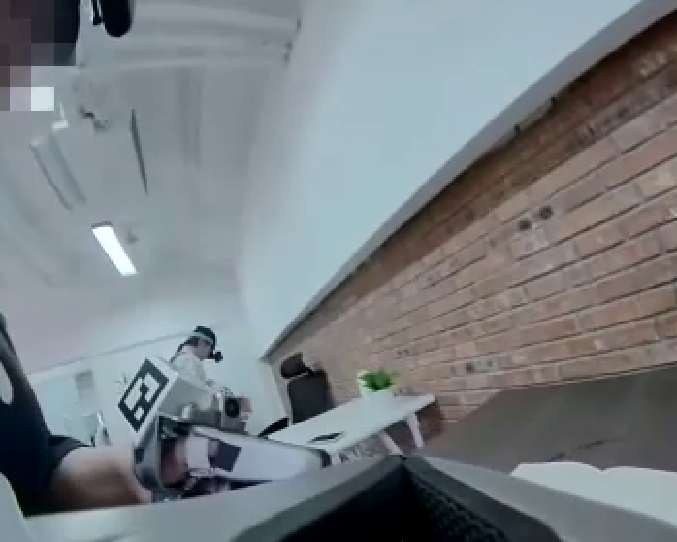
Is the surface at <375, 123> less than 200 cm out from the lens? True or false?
True

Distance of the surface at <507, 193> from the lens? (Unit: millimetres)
Its depth is about 705 mm.

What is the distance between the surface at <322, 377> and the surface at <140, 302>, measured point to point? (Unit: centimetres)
Approximately 312.4 cm.

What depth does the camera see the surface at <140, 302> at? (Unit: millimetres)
About 3843 mm.

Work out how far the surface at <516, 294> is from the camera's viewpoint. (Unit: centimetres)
The surface at <516, 294> sits about 71.1 cm away.

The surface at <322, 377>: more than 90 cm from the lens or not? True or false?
True

